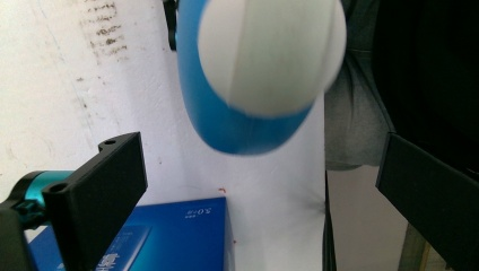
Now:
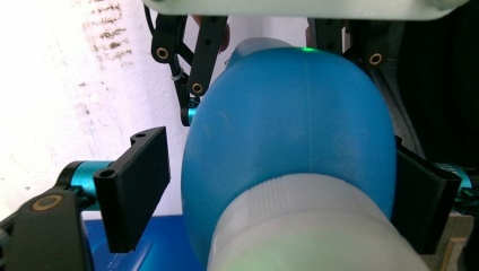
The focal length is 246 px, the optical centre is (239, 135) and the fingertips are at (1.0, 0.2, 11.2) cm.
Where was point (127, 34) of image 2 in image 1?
[122, 31]
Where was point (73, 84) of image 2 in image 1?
[71, 79]
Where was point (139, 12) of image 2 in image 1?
[133, 10]
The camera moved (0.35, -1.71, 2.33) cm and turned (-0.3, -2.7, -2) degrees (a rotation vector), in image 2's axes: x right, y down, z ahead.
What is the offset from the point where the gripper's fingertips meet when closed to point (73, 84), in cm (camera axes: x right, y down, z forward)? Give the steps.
Match in image 1: (71, 79)
Lens distortion: small
With the camera's turn undone = (71, 79) rotated by (0.3, 2.7, 2) degrees = (89, 74)
Disparity in x = 89 - 73 = 16 px
Pixels from centre = 89 - 239 = -150 px
Depth = (focal length × move right - pixels from centre × move ahead) / disparity = (246 × 0.35 - (-150) × 2.33) / 16 = (86.1 - (-349.5)) / 16 = 435.6 / 16 = 27.2 cm
Right of the camera ≈ -18.5 cm
Down from the camera ≈ -5.8 cm
Offset = (right, down, depth) - fingertips = (-18.5, -5.8, 27.2) - (1.0, 0.2, 11.2) = (-19.5, -6.0, 16.0) cm
Would the fingertips close on that exact spot? no
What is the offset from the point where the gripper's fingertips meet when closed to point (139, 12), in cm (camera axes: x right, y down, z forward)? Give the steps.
Match in image 1: (133, 10)
Lens distortion: small
With the camera's turn undone = (133, 10) rotated by (0.3, 2.7, 2) degrees = (151, 7)
Disparity in x = 151 - 139 = 12 px
Pixels from centre = 151 - 239 = -88 px
Depth = (focal length × move right - pixels from centre × move ahead) / disparity = (246 × 0.35 - (-88) × 2.33) / 12 = (86.1 - (-205.04)) / 12 = 291.14 / 12 = 24.3 cm
Right of the camera = (x - centre x) × depth / focal length = (139 - 239) × 24.3 / 246 = -9.9 cm
Down from the camera = (y - centre y) × depth / focal length = (12 - 135) × 24.3 / 246 = -12.2 cm
Offset = (right, down, depth) - fingertips = (-9.9, -12.2, 24.3) - (1.0, 0.2, 11.2) = (-10.9, -12.4, 13.1) cm
Would the fingertips close on that exact spot? no
